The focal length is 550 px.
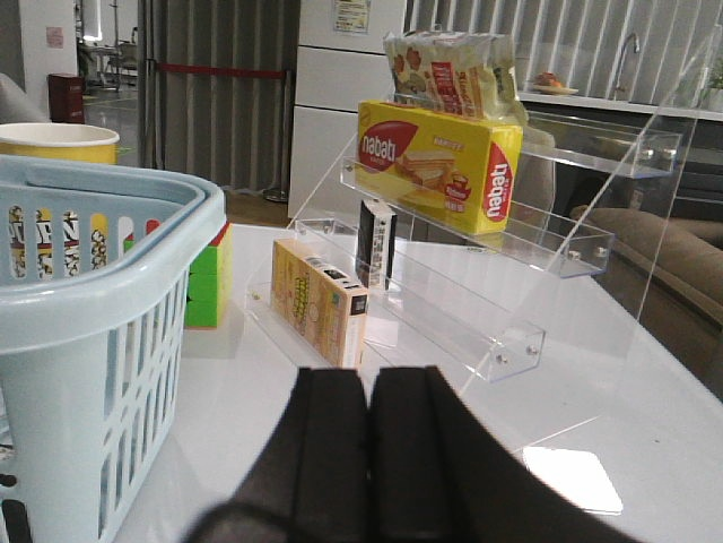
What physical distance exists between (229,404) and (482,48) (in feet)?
1.206

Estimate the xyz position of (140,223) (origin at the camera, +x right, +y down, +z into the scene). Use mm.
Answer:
(-154, -25, 395)

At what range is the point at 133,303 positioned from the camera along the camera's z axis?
0.225 metres

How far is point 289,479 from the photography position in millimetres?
79

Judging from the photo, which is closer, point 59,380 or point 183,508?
point 59,380

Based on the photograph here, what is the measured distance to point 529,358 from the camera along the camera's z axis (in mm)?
406

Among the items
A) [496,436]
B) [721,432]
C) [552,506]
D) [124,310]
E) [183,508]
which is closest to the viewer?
[552,506]

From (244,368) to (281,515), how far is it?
17.97 inches

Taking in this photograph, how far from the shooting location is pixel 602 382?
552 mm

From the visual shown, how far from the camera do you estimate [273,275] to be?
0.604 metres

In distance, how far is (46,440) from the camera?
0.779 ft

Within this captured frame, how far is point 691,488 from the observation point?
1.378 feet

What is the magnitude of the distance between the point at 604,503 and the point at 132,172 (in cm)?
40.6

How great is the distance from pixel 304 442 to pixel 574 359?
20.28 inches

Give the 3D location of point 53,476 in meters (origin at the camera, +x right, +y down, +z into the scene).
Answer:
(-0.135, 0.096, 0.248)

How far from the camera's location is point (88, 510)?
0.272 metres

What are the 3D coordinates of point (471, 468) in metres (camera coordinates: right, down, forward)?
(0.016, 0.029, 0.078)

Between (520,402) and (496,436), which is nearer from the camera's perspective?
(496,436)

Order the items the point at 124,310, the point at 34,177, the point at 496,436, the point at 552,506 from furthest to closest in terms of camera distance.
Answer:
the point at 496,436, the point at 34,177, the point at 124,310, the point at 552,506

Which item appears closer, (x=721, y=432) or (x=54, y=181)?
(x=54, y=181)

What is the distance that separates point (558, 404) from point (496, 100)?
0.915 feet

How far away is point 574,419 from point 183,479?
0.327m

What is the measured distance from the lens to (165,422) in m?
0.386
